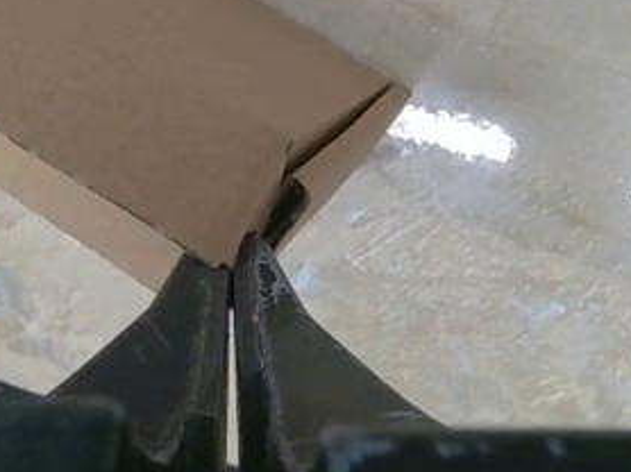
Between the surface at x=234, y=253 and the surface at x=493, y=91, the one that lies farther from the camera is the surface at x=493, y=91.
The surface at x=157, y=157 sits 5.7 inches from the camera.
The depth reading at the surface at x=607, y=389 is 11.2 inches.
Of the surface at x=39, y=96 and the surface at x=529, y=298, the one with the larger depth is the surface at x=529, y=298.
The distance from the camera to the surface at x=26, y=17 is 6.2 inches.
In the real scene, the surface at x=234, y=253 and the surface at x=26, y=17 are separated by 2.5 inches, point to point.
